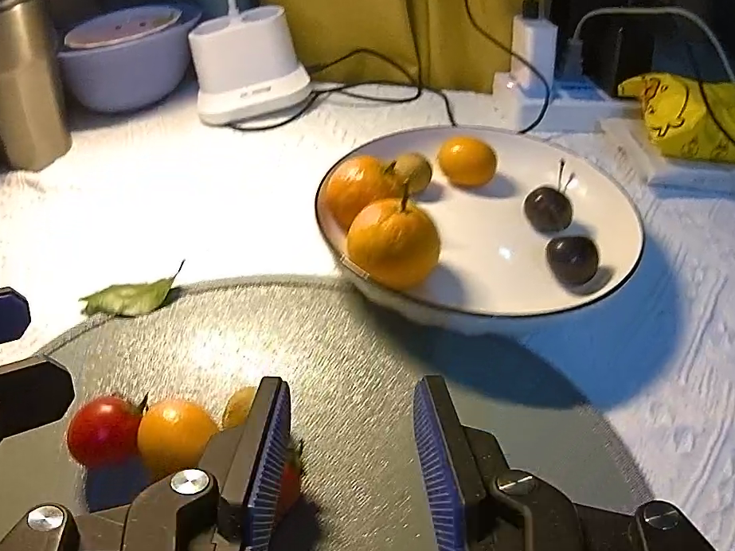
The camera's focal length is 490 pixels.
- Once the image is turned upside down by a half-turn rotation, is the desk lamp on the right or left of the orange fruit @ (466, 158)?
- right
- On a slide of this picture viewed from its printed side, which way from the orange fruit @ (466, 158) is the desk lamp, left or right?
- left
